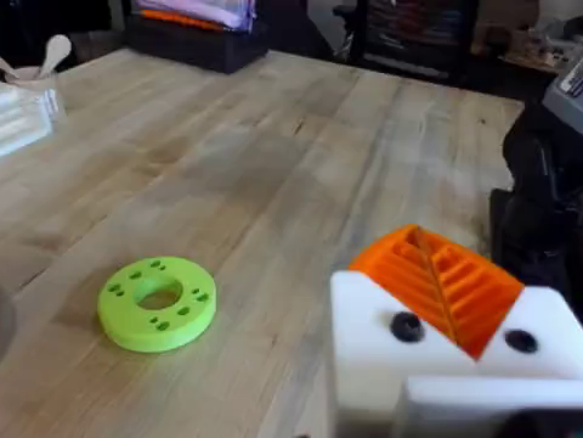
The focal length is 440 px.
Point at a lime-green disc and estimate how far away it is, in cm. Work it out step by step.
Location: (150, 330)
Edge pixels: (97, 304), (215, 304)
Size in pixels = 215 - 97 = 118 px
True size ≈ 8.7 cm
Depth = focal length · true size / size in pixels = 440 · 8.7 / 118 = 32.4 cm
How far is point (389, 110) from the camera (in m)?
0.757
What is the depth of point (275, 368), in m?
0.327
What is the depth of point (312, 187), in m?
0.533
